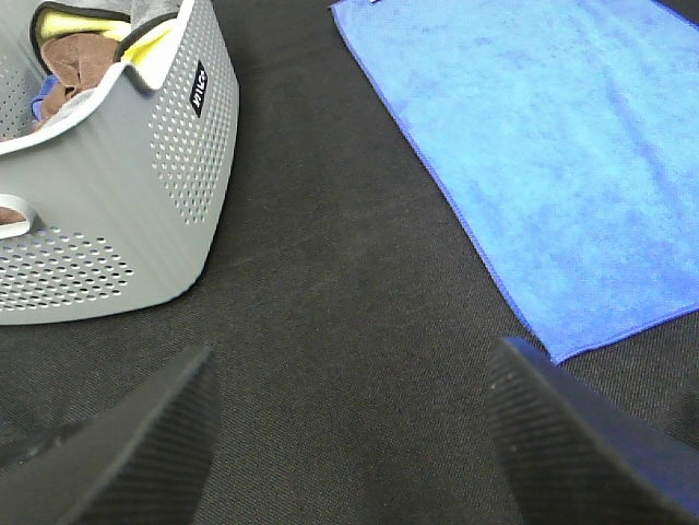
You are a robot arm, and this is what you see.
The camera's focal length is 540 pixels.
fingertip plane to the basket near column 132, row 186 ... 23.6 centimeters.
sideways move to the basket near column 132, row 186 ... Left: 13.4 centimeters.
